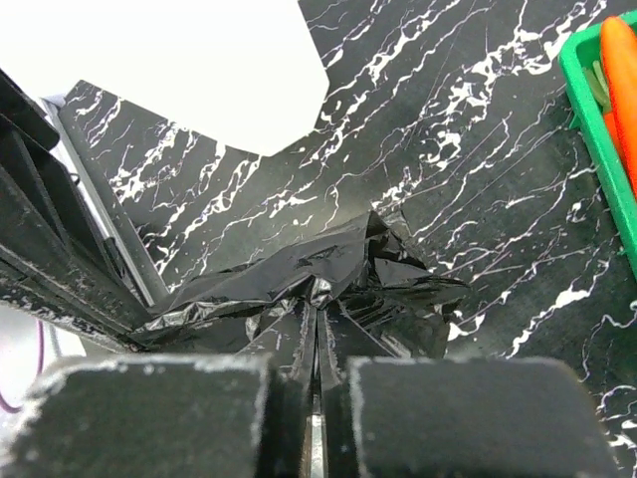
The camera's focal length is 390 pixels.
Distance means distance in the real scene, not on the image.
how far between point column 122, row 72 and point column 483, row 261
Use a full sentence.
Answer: A straight line from point column 122, row 72 to point column 483, row 261 would be 360 mm long.
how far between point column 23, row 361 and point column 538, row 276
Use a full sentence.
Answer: A straight line from point column 23, row 361 to point column 538, row 276 would be 724 mm long.
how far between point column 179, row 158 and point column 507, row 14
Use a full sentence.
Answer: A straight line from point column 179, row 158 to point column 507, row 14 would be 440 mm long.
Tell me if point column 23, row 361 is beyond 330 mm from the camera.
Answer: yes
